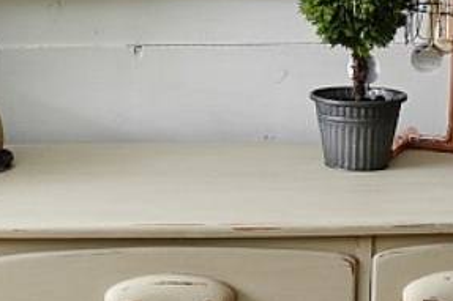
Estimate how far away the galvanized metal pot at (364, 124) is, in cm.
189.4
